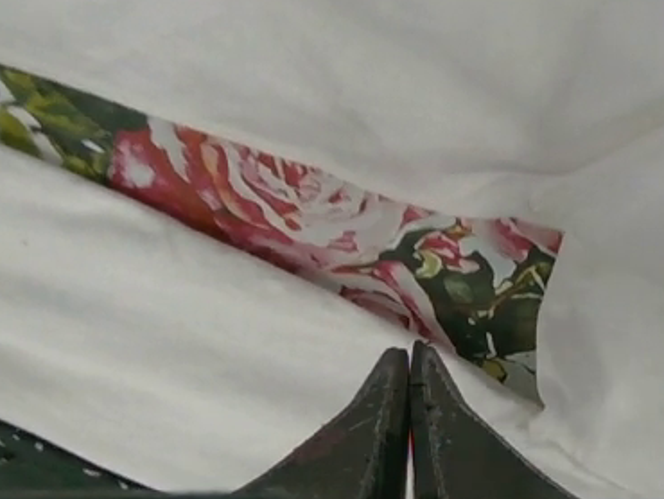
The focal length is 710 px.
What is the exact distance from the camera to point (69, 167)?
0.219m

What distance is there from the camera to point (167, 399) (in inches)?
9.78

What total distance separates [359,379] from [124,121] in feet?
0.328

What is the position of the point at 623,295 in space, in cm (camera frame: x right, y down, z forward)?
(7.5, 1.2, 17.4)

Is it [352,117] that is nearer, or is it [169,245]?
[352,117]

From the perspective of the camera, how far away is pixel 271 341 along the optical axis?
0.724ft

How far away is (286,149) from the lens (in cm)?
18.8

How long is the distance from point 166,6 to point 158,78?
0.061ft

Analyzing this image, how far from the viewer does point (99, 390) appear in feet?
0.846

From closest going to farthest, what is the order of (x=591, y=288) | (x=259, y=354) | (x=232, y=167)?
(x=591, y=288) < (x=232, y=167) < (x=259, y=354)

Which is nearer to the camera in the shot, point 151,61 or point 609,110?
point 609,110

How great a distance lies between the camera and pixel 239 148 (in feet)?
0.634

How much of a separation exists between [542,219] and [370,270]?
0.050 m

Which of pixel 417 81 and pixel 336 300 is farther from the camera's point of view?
pixel 336 300

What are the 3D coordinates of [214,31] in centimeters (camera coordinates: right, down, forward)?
(-2.9, -5.4, 18.1)

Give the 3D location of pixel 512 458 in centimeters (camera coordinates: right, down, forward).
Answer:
(2.2, 2.6, 8.5)

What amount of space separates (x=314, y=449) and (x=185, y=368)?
15.5 centimetres

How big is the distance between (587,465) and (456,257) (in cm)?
7.8

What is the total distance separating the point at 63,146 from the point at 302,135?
0.249ft

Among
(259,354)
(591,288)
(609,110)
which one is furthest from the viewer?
(259,354)

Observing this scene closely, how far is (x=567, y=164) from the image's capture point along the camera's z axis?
163 mm

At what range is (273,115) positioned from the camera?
0.185 metres

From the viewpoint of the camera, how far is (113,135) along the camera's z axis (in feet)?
0.678
